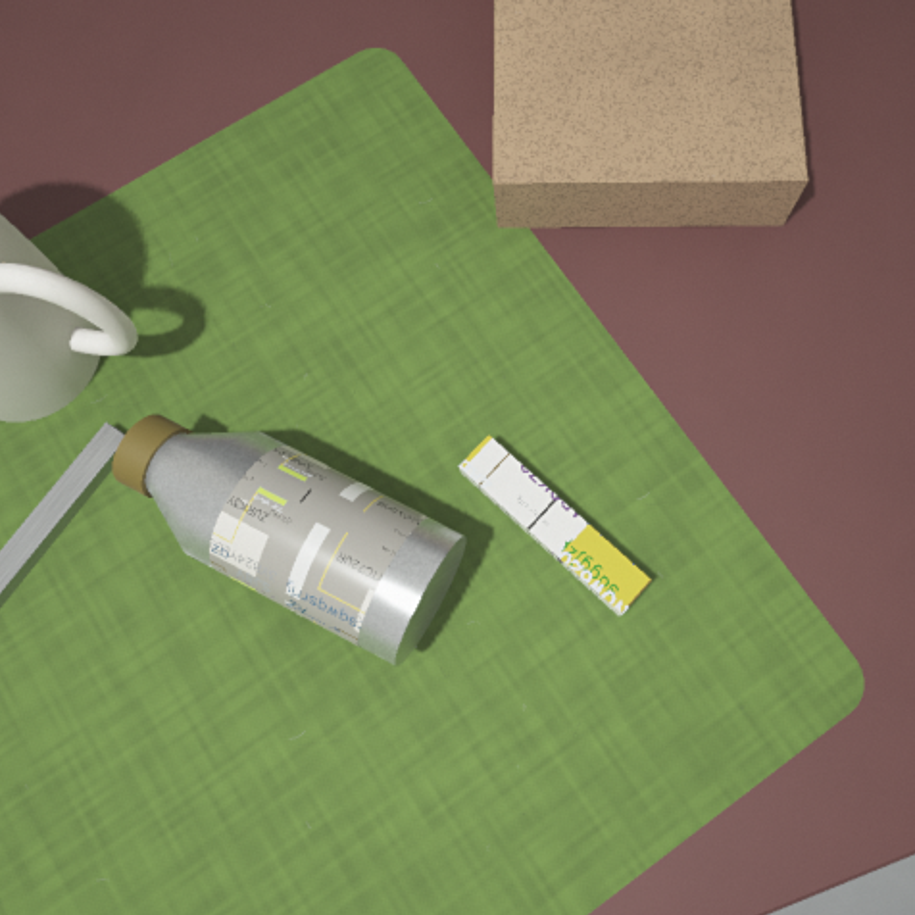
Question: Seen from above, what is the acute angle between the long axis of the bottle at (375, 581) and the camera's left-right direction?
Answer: 28 deg

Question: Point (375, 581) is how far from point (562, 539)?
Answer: 8 cm

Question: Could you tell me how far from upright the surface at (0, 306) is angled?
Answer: 2 deg

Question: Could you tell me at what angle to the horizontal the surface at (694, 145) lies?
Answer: 0 deg

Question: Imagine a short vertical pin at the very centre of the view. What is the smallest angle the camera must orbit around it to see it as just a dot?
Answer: 15 deg

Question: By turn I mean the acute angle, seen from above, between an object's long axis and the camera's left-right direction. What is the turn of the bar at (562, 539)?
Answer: 44 deg

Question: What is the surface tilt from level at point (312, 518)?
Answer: 13 deg

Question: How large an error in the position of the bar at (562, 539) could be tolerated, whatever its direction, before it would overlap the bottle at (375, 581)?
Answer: 2 cm

